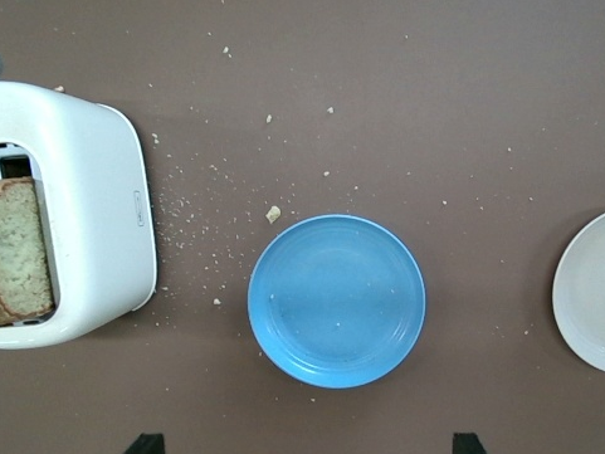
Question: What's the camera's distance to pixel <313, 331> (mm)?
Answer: 560

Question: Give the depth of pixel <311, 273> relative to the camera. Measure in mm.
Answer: 554

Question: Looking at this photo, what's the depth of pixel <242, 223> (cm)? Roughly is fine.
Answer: 56

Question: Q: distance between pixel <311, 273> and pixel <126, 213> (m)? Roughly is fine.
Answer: 0.20

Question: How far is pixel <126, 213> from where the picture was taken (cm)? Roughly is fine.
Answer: 50

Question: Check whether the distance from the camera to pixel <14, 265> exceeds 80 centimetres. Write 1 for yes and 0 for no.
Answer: 0

